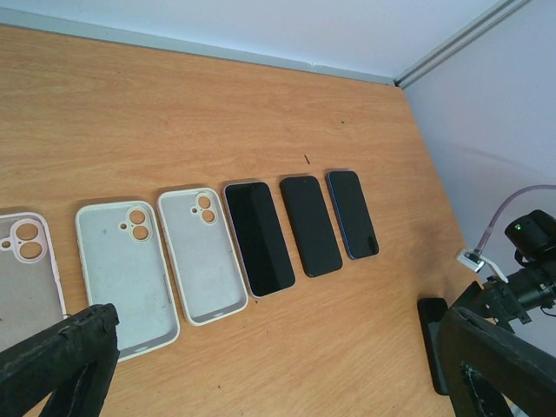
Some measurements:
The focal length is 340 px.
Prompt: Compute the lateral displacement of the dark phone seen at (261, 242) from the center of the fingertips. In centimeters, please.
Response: left by 2

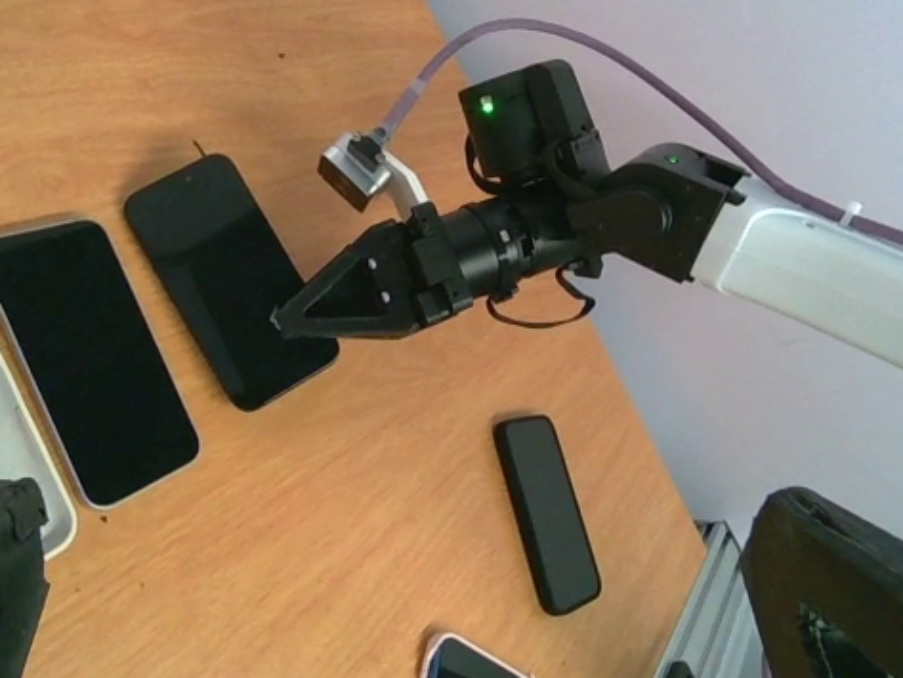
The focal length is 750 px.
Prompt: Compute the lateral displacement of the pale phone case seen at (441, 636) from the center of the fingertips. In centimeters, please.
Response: right by 3

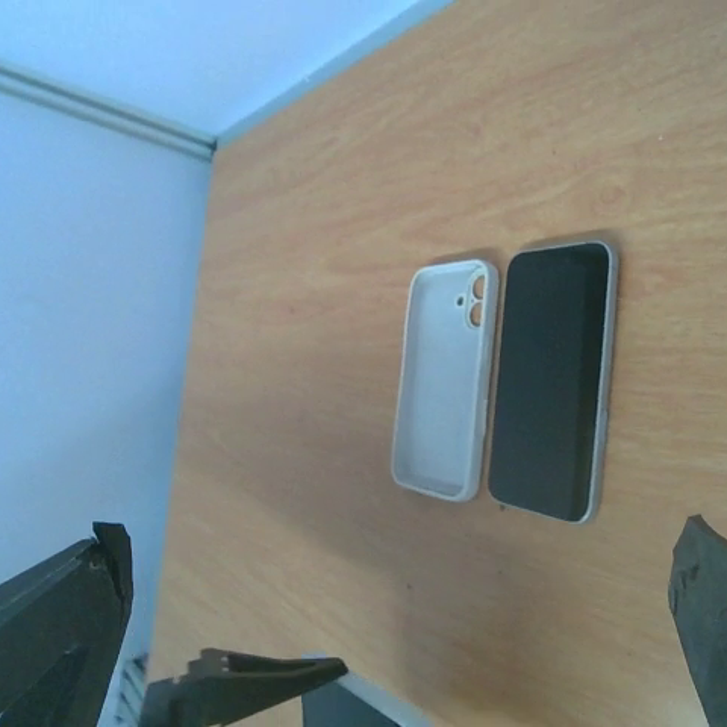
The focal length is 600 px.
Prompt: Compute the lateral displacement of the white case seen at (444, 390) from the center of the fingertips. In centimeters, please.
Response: right by 3

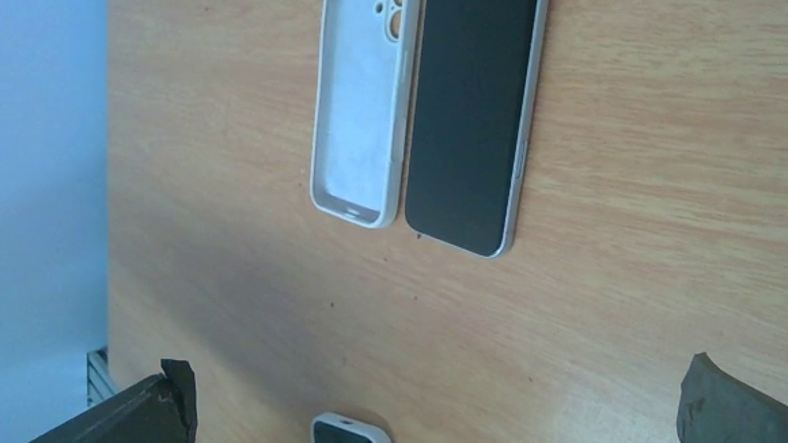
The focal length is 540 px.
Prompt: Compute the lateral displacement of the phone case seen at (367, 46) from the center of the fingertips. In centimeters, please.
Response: left by 4

